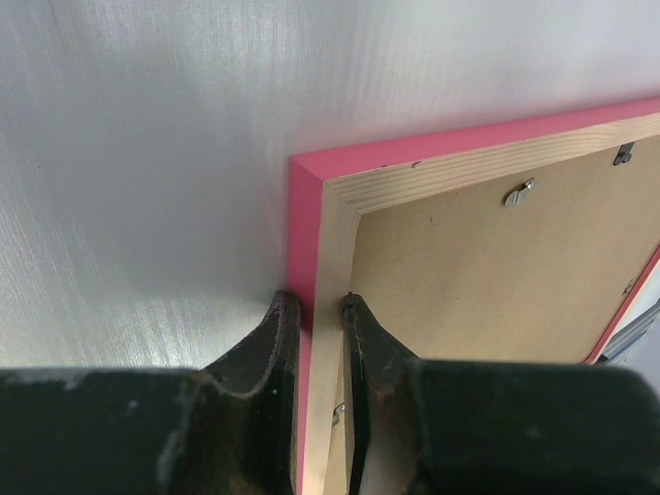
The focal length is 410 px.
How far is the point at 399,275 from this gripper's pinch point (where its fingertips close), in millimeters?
38

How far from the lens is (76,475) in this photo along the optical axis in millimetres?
29

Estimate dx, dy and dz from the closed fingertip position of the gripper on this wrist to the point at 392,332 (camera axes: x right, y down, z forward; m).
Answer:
(0.032, 0.021, 0.043)

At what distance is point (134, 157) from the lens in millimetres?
98

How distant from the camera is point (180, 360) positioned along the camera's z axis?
13.9cm

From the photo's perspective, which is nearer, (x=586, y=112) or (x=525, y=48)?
(x=525, y=48)

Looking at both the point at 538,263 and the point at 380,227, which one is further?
the point at 538,263

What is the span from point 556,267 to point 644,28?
0.145m

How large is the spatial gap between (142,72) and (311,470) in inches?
7.28

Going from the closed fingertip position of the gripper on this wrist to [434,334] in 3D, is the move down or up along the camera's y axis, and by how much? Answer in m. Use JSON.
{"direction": "down", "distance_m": 0.028}

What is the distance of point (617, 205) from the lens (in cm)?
28.5

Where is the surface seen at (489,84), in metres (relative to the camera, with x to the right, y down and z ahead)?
(0.062, -0.065, 0.158)

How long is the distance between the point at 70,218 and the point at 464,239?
0.151 meters

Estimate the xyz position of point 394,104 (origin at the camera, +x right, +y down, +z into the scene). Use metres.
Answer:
(0.021, -0.049, 0.136)

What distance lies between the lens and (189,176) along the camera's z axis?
10.8cm

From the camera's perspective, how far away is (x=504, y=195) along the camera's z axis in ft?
0.607

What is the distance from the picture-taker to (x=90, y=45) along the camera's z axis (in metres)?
0.082

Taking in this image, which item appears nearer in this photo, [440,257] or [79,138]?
[79,138]

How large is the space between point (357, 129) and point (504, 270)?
14.2 cm

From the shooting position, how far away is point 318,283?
130mm

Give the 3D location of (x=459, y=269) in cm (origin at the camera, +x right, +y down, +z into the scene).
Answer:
(6.2, 1.0, 19.6)

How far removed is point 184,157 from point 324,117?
0.043 metres

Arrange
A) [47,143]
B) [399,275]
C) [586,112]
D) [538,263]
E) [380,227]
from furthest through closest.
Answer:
[538,263] > [586,112] > [399,275] > [380,227] > [47,143]

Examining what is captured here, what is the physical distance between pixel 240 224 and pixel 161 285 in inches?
1.16

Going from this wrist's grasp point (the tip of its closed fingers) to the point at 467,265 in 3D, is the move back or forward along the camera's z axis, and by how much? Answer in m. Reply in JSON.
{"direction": "forward", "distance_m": 0.050}

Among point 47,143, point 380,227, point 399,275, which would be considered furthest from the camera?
point 399,275

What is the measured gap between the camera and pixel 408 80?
0.134m
